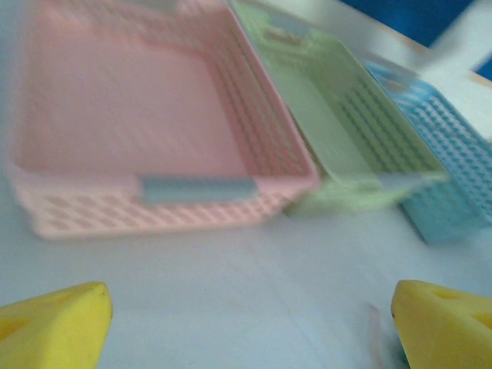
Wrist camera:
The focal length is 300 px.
Question: If the image were rotated by two quarter turns, would the pink basket near (x=131, y=92) sit on the right or left?
Answer: right

Question: Viewed in portrait after an anticlockwise quarter-turn, does the pink basket near (x=131, y=92) lie toward the top or bottom?
Answer: bottom

Question: If a hand at the photo's centre reaches for the blue basket near (x=450, y=211), does it go right or left?
Answer: right

